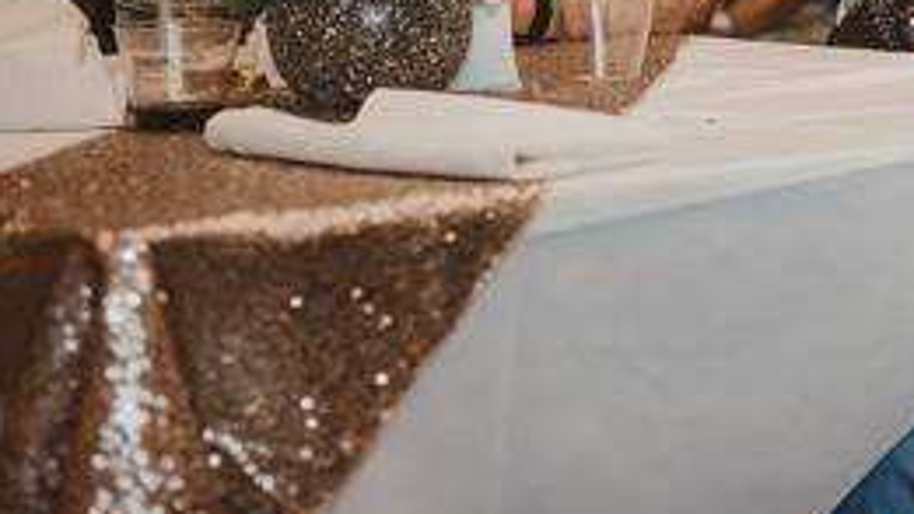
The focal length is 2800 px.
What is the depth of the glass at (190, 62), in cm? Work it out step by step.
Opposite edges: (120, 69), (245, 69)
Actual span ≈ 8.7 cm
Apparent span = 245 - 120 = 125 px
Distance = focal length * actual span / apparent span = 2800 * 8.7 / 125 = 194.9 cm
